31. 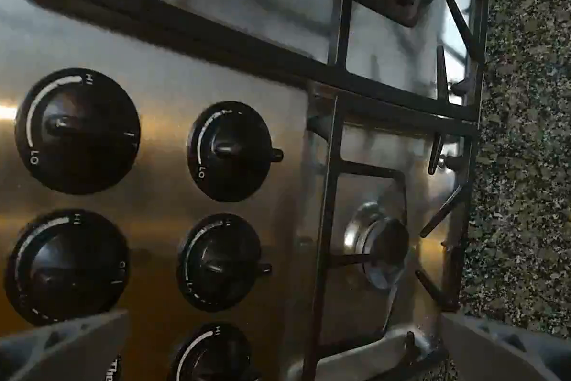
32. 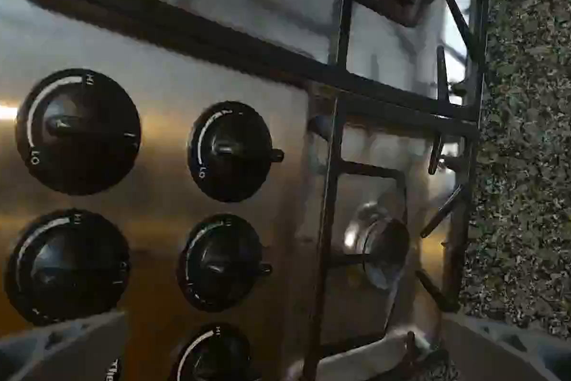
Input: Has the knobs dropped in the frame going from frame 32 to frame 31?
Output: Yes
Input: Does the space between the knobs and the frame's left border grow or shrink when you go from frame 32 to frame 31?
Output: Grow
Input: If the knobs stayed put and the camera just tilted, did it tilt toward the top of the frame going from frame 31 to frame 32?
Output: No
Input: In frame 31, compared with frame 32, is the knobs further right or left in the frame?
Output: Right
